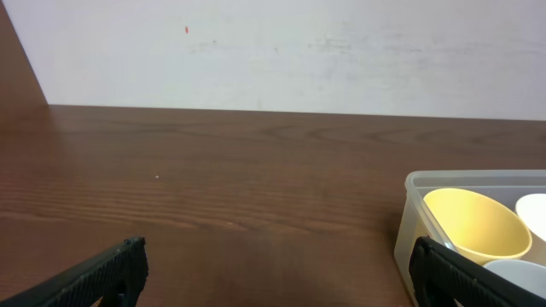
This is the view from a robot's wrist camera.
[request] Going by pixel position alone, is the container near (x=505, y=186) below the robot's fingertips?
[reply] no
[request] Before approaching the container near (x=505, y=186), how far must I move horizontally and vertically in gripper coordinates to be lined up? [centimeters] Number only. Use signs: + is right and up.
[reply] [22.2, -7.2]
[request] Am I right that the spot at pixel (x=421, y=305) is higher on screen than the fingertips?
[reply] no
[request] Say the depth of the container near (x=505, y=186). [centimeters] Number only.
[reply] 26.4
